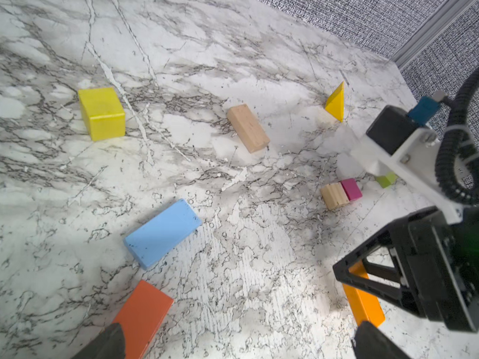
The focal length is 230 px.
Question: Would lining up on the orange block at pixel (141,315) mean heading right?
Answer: No.

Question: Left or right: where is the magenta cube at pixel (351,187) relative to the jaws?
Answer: Right.

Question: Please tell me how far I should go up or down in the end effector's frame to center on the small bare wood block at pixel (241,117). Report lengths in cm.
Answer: Up 4.4 cm.

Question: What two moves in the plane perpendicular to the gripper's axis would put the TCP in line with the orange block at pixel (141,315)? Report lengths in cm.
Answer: Left 6.9 cm; down 5.7 cm.

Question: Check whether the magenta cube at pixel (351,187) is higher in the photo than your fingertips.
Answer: Yes.

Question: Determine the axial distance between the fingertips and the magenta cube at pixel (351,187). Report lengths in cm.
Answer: About 24.6 cm.

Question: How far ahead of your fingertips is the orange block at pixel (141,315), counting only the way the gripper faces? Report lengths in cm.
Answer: About 5.7 cm.

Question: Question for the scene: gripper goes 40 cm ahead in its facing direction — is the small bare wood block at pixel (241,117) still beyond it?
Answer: No.

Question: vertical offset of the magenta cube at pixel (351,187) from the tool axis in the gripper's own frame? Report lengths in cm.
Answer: Down 4.5 cm.

